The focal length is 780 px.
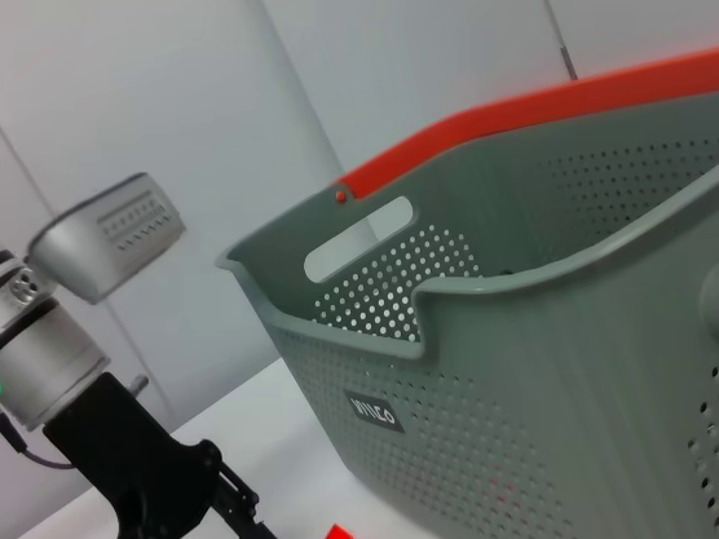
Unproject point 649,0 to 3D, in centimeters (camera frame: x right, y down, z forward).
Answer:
(16.6, -15.4, 45.1)

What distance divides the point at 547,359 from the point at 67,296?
0.636 meters

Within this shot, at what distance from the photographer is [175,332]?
0.857 metres

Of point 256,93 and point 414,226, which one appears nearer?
point 414,226

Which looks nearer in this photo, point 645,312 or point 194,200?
point 645,312

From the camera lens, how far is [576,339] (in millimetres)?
281

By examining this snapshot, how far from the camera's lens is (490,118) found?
583mm

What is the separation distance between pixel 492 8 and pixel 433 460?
325mm

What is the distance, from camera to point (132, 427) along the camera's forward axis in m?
0.430

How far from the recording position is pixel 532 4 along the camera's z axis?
52.5cm

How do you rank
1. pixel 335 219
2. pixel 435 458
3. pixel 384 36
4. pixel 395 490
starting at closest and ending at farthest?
pixel 435 458 < pixel 395 490 < pixel 335 219 < pixel 384 36

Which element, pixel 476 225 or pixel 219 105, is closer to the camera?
pixel 476 225

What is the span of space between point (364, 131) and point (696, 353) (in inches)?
20.78

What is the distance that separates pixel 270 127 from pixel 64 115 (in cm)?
21.0

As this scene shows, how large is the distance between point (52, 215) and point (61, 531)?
30.3 cm

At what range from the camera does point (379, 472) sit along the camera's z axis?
49.5 centimetres

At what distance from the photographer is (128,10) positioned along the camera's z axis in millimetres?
781

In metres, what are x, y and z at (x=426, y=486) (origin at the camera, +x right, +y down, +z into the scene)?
(0.037, 0.120, 0.436)

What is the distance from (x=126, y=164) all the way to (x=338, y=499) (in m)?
0.432

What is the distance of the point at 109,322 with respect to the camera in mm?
828

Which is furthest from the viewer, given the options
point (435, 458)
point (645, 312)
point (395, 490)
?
point (395, 490)

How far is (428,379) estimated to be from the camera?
0.355 m

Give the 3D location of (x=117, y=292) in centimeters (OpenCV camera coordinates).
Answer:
(-25.6, 2.4, 82.8)
